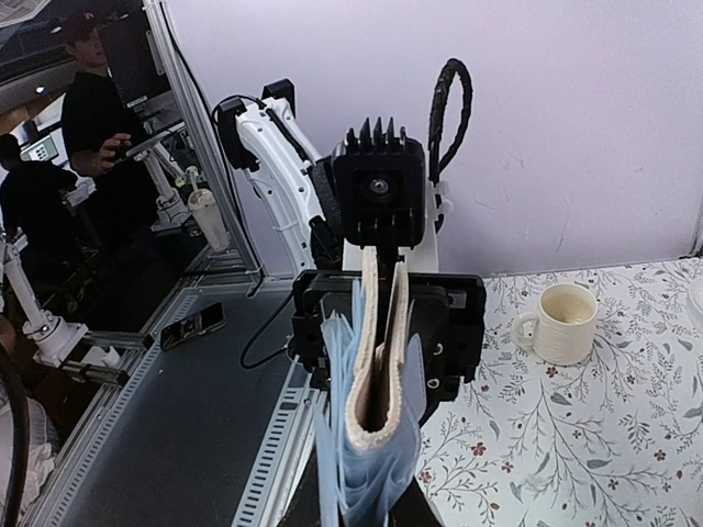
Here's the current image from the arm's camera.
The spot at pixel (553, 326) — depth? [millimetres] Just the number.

458

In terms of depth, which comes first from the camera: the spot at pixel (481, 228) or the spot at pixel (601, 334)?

spot at pixel (601, 334)

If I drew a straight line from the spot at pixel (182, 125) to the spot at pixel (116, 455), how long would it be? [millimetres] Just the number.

753

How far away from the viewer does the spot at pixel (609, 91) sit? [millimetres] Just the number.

492

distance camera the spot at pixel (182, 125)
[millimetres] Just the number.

829

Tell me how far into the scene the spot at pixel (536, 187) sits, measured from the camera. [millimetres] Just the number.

629

